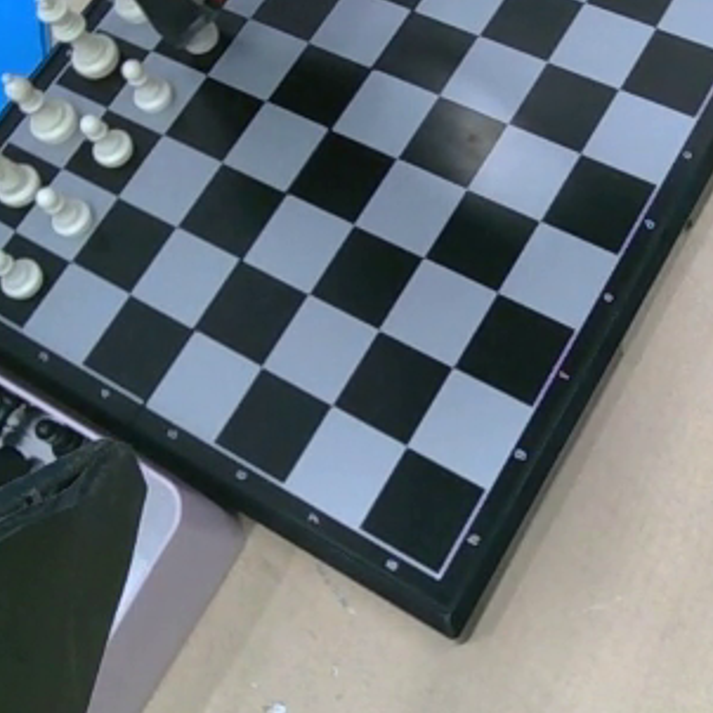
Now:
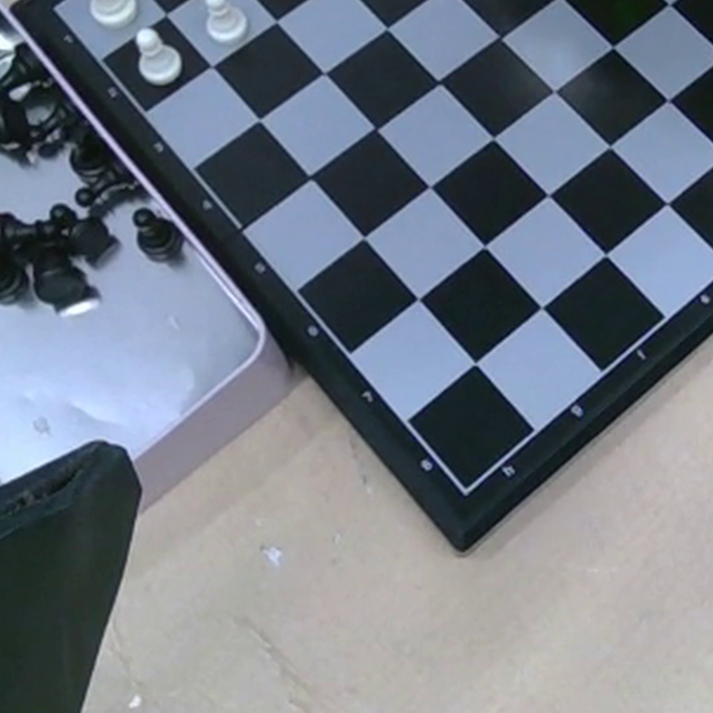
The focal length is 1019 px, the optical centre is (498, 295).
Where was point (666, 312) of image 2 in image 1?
[576, 325]
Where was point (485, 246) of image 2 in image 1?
[379, 330]
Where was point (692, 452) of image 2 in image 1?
[655, 451]
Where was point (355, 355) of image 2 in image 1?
[289, 483]
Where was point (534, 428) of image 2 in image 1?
[485, 488]
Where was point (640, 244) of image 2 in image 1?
[527, 269]
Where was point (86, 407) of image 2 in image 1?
hidden
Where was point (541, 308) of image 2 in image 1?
[453, 367]
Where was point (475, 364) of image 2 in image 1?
[407, 447]
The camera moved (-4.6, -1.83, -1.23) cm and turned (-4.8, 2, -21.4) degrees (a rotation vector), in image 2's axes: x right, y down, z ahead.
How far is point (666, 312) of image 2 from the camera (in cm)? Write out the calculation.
In image 1: (576, 325)
Lens distortion: small
Without the rotation = (576, 325) rotated by (4.8, -2, 21.4) degrees = (541, 261)
Shift in x = 541 - 666 = -125 px
Pixels from centre = 541 - 498 = 43 px
Depth = (focal length * move right - pixels from centre * move ahead) / shift = (1019 * (-4.6) - 43 * (-1.23)) / (-125) = (-4687.4 - (-52.89)) / (-125) = -4634.51 / (-125) = 37.1 cm
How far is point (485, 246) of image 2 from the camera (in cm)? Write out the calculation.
In image 1: (379, 330)
Lens distortion: small
Without the rotation = (379, 330) rotated by (4.8, -2, 21.4) degrees = (354, 194)
Shift in x = 354 - 485 = -131 px
Pixels from centre = 354 - 498 = -144 px
Depth = (focal length * move right - pixels from centre * move ahead) / shift = (1019 * (-4.6) - (-144) * (-1.23)) / (-131) = (-4687.4 - 177.12) / (-131) = -4864.52 / (-131) = 37.1 cm
